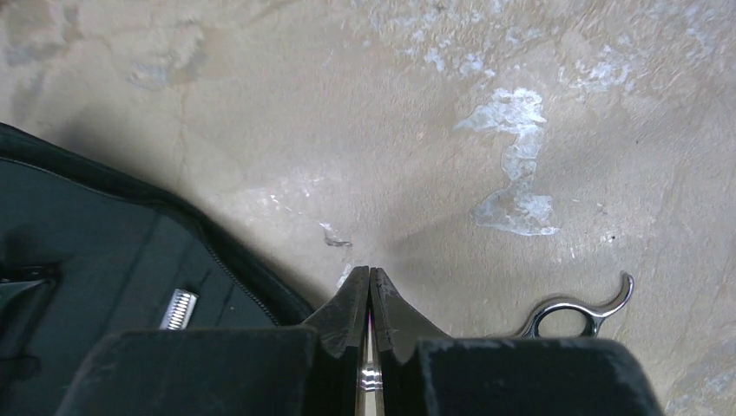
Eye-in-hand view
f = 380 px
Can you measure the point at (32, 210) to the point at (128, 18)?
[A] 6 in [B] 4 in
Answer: [B]
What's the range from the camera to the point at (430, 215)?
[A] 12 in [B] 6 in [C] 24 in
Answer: [B]
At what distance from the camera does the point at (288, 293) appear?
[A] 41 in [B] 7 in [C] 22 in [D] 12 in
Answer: [B]
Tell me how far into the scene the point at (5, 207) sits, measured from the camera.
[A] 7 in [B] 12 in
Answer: [A]
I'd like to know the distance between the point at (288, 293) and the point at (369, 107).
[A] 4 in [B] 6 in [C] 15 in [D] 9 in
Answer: [A]
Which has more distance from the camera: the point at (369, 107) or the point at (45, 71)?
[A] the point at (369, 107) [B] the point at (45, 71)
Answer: [B]
